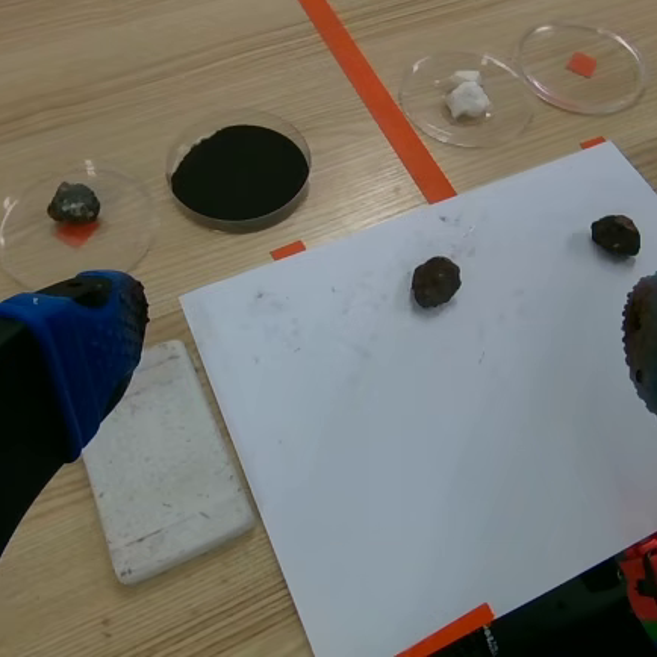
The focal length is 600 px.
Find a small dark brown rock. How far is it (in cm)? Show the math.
Pixel: (613, 232)
Edge pixels: (616, 215), (616, 253)
Span in pixels = 253 − 215 = 38 px
Physical span ≈ 2.2 cm
Distance = focal length × physical span / span in pixels = 600 × 2.2 / 38 = 34.7 cm
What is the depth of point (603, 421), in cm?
30.3
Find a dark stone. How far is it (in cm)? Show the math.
Pixel: (436, 282)
Edge pixels: (416, 301), (453, 263)
Span in pixels = √((453 − 416)² + (301 − 263)²) = 53 px
Physical span ≈ 2.9 cm
Distance = focal length × physical span / span in pixels = 600 × 2.9 / 53 = 32.8 cm
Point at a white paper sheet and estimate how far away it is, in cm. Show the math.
Pixel: (445, 460)
Edge pixels: (422, 209), (561, 582)
Span in pixels = √((561 − 422)² + (582 − 209)²) = 398 px
Physical span ≈ 21.2 cm
Distance = focal length × physical span / span in pixels = 600 × 21.2 / 398 = 32.0 cm
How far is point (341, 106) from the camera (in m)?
0.404
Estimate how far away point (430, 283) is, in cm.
32.1
